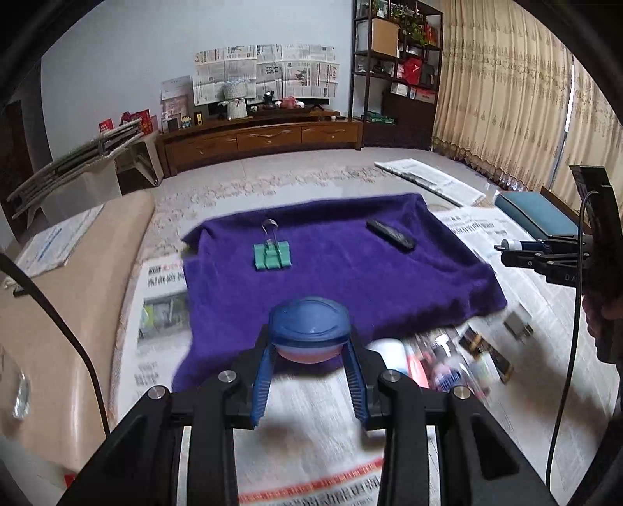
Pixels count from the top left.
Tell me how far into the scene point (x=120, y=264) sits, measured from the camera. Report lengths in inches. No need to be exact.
The camera is 10 inches from point (x=120, y=264).
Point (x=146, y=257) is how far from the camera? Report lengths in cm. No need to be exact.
About 31 centimetres from the camera.
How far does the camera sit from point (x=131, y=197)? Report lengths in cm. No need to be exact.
I'd estimate 37 centimetres.
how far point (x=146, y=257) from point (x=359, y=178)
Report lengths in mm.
Around 453 millimetres.
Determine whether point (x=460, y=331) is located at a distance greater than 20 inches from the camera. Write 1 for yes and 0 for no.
0
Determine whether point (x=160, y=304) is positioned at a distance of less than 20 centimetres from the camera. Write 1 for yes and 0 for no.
0
